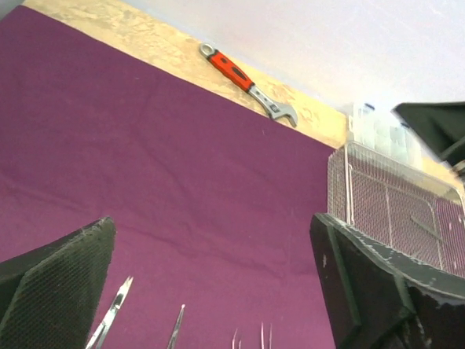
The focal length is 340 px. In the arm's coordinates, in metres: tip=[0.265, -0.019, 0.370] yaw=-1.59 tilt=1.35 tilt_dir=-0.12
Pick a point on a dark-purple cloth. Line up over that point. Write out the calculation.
Dark-purple cloth: at (63, 137)
Where the gripper would land: (114, 300)
Error right in the image ≈ -0.108 m
Error up in the image ≈ 0.218 m
Image right, in the arm's axes = (cos(yaw), sin(yaw)) = (cos(-1.59), sin(-1.59)) = (-0.019, -1.000)
Image up, in the arm's axes = (-sin(yaw), cos(yaw)) = (1.000, -0.019)
Move = error right × image right + error up × image up = -0.108 × (-0.019, -1.000) + 0.218 × (1.000, -0.019) = (0.220, 0.104) m
Target = tip + move = (0.265, -0.019) + (0.220, 0.104) = (0.485, 0.085) m
Length of the move = √(0.220² + 0.104²) = 0.243 m
Already lined up (within 0.02 m)? 0.243 ≥ 0.02, so no
